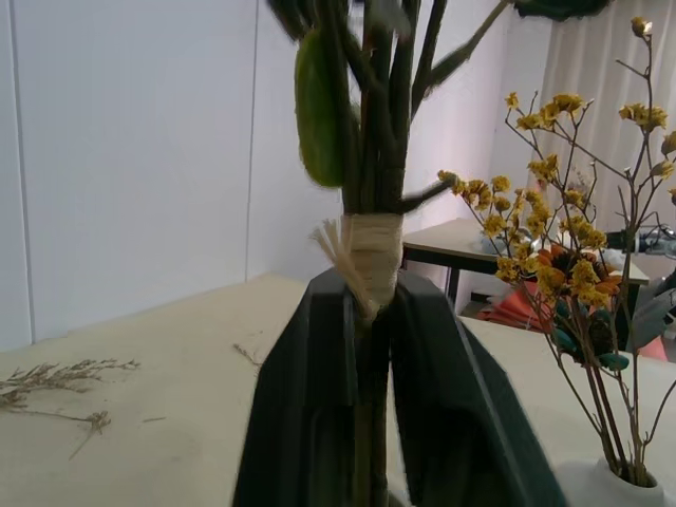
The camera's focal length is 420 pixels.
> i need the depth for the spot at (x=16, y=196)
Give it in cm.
43.2 centimetres
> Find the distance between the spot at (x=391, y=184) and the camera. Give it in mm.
83 millimetres
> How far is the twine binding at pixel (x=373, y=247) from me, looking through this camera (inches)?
3.2 inches
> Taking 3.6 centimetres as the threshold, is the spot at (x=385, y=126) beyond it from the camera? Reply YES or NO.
YES
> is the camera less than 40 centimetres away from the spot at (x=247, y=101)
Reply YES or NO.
NO
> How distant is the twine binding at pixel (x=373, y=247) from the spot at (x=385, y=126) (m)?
0.023 metres
